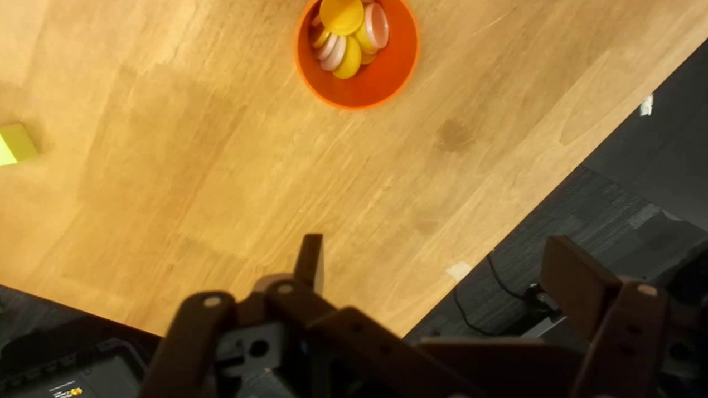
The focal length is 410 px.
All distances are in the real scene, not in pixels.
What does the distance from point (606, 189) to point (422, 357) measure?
4.885ft

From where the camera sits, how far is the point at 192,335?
0.310ft

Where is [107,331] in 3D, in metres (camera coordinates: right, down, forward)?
(-0.716, 0.387, 1.191)

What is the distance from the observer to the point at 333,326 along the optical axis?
9.1 cm

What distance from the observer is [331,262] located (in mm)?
447

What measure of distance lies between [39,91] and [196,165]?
12.8cm

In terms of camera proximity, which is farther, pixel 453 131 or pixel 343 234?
pixel 343 234

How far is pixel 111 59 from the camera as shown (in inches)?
12.50

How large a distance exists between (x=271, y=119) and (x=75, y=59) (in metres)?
0.152

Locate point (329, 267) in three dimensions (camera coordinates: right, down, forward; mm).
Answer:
(-27, 75, 451)

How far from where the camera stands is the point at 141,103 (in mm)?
337

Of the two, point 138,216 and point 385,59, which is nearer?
point 385,59

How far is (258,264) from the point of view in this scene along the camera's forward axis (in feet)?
1.432

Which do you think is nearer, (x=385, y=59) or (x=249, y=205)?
(x=385, y=59)

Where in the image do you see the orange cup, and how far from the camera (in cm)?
(386, 82), 27.9 cm

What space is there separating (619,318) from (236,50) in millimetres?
311

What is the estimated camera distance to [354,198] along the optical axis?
406 mm

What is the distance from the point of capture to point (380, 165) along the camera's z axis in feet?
1.281
